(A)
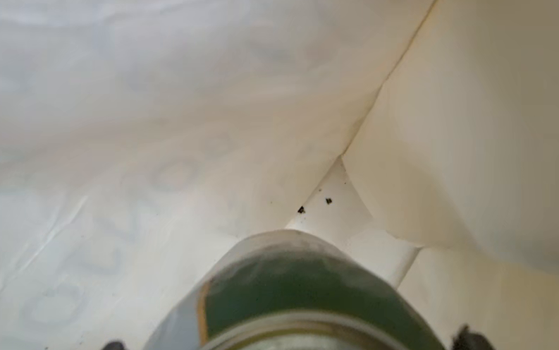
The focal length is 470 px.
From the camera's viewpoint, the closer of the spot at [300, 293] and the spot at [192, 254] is the spot at [300, 293].
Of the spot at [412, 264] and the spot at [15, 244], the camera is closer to the spot at [15, 244].
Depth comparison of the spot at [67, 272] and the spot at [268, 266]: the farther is the spot at [67, 272].
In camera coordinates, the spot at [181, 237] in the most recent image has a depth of 210 mm.
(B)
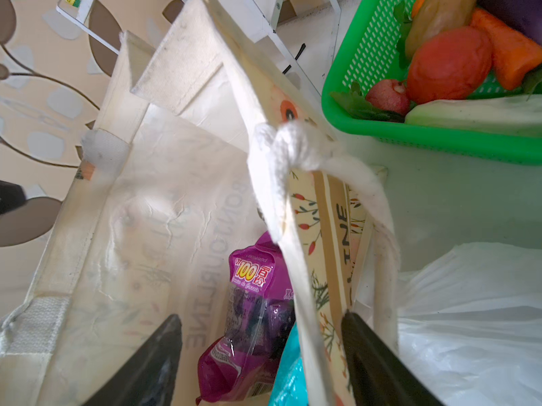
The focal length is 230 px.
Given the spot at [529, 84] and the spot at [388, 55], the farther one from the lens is the spot at [388, 55].
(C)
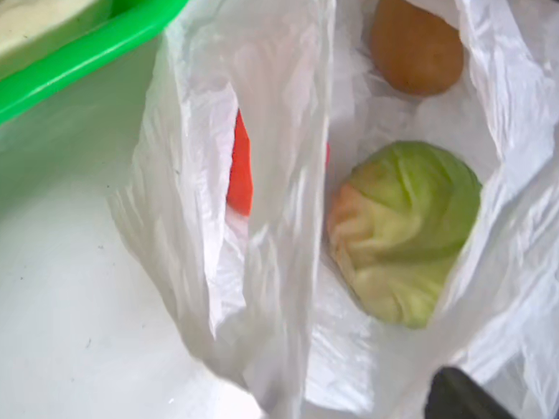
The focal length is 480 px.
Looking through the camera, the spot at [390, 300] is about 288 mm away.
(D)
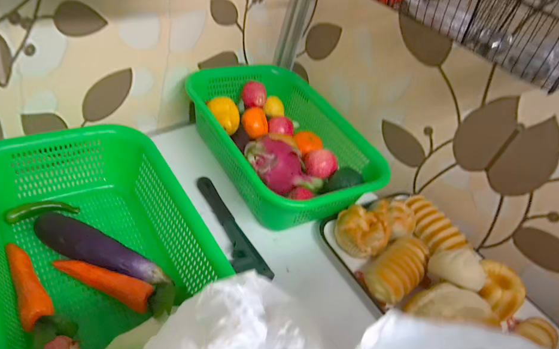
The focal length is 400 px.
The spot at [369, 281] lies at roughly 629 mm from the camera.
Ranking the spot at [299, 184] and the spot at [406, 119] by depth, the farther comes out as the spot at [406, 119].
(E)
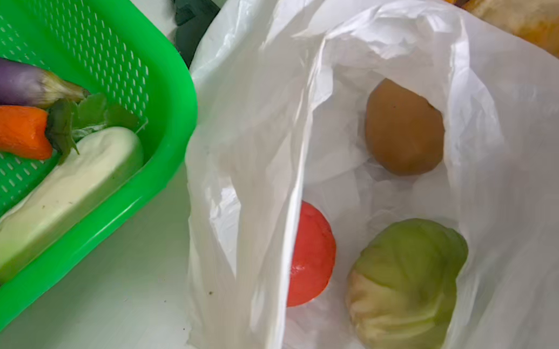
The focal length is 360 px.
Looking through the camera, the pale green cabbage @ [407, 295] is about 227 mm away.
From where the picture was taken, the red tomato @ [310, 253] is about 236 mm away.
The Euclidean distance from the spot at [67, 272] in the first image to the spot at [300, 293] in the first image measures 122 mm.
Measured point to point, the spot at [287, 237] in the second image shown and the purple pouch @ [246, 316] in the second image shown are 189 mm apart.
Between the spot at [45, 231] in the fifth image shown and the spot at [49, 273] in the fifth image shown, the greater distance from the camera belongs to the spot at [45, 231] in the fifth image shown.
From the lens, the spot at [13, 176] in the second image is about 464 mm away.
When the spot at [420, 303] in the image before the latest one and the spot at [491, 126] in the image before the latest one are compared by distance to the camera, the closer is the spot at [420, 303] in the image before the latest one.
